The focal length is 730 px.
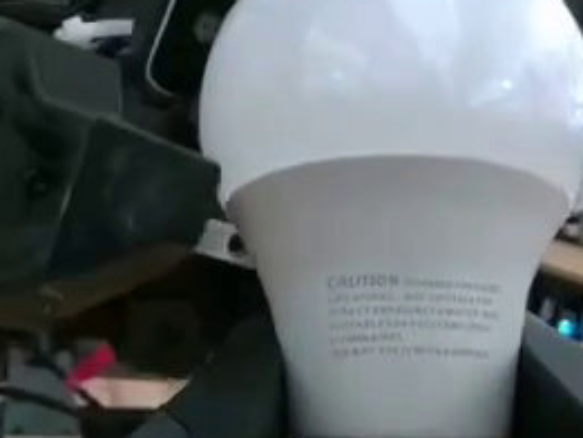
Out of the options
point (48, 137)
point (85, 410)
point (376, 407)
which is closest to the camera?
point (376, 407)

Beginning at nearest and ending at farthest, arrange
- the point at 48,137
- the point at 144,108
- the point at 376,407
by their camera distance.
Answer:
the point at 376,407
the point at 48,137
the point at 144,108

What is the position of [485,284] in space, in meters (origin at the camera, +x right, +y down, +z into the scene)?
(0.024, 0.008, 0.088)

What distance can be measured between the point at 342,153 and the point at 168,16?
12.2 centimetres

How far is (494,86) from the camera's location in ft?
0.28

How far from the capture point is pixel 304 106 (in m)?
0.09

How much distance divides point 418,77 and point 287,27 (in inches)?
0.72

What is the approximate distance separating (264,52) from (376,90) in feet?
0.05

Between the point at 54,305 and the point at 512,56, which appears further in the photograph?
the point at 54,305

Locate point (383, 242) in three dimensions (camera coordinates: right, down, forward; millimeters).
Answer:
(11, 3, 86)

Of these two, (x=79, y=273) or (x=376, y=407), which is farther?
(x=79, y=273)

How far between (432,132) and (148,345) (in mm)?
121

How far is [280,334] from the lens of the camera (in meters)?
0.10

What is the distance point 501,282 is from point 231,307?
0.350 feet

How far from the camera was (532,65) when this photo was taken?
87 millimetres

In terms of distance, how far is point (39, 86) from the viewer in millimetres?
134

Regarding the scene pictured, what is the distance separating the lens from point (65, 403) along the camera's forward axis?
0.53 metres

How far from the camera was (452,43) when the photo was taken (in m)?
0.09

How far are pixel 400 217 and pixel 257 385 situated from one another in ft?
0.08

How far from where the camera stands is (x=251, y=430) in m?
0.07

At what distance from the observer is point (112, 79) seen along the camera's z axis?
153mm

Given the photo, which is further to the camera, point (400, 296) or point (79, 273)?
point (79, 273)

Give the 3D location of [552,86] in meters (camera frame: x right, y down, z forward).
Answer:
(0.032, -0.016, 0.088)
